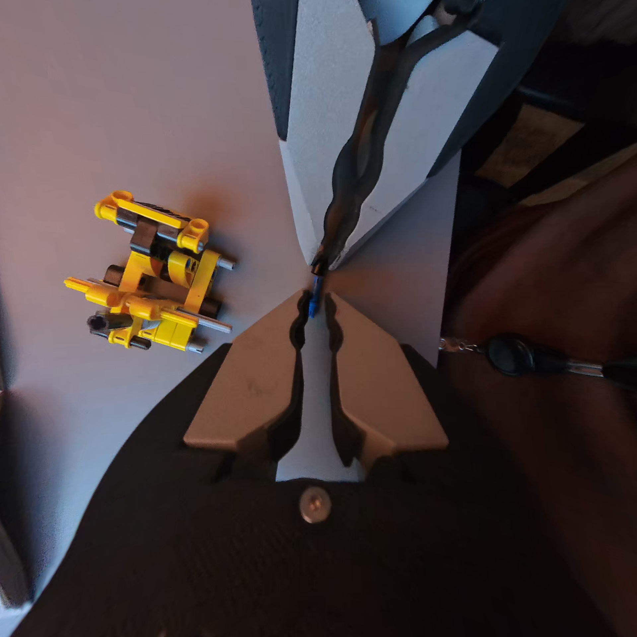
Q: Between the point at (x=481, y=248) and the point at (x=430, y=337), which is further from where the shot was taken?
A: The point at (x=481, y=248) is the more distant one.
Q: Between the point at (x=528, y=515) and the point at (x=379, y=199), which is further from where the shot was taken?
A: The point at (x=379, y=199) is the more distant one.
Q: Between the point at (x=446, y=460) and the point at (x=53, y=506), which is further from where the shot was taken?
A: The point at (x=53, y=506) is the more distant one.
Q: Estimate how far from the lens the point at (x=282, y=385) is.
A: I'd estimate 7.9 centimeters.
